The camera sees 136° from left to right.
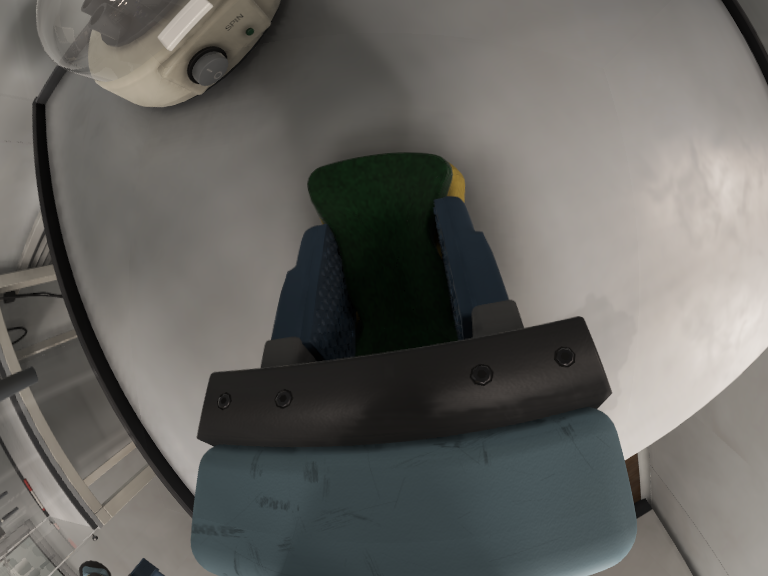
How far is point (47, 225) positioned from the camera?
0.194 meters

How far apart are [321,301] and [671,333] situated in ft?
0.732

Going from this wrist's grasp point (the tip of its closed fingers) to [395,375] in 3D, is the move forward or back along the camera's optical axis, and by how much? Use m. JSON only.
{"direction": "back", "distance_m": 0.065}

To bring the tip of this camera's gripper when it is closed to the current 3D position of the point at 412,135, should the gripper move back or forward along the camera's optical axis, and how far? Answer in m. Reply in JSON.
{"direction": "forward", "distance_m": 0.030}

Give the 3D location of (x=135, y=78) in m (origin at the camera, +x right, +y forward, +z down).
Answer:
(-0.139, 0.116, -0.117)

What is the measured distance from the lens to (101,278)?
20.9 centimetres

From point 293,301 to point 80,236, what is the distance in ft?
0.927

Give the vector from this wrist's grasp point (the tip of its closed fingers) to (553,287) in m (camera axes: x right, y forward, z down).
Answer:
(0.092, 0.035, 0.016)

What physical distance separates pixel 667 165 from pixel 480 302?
0.185 meters

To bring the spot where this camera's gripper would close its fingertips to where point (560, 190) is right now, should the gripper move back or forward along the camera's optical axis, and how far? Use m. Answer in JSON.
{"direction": "forward", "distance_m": 0.024}

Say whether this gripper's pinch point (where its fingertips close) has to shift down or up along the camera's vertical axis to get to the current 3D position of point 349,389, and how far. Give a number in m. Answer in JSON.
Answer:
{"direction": "down", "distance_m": 0.038}

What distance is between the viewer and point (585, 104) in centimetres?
14.2

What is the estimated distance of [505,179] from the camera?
158mm

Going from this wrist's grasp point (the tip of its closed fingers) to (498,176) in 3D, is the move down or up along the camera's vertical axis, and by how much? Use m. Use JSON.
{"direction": "up", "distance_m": 0.043}

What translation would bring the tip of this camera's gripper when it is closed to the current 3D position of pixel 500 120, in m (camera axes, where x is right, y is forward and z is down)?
(0.060, 0.022, -0.074)

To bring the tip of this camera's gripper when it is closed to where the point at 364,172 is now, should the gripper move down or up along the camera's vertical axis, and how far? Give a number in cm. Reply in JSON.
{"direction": "up", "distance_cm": 2.9}

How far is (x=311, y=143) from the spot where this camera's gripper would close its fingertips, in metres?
0.086

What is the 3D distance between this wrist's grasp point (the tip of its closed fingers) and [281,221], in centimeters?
8.1

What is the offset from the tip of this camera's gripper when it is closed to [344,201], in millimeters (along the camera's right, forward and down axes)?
(-18, -6, -17)

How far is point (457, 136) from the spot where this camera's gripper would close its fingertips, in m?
0.078
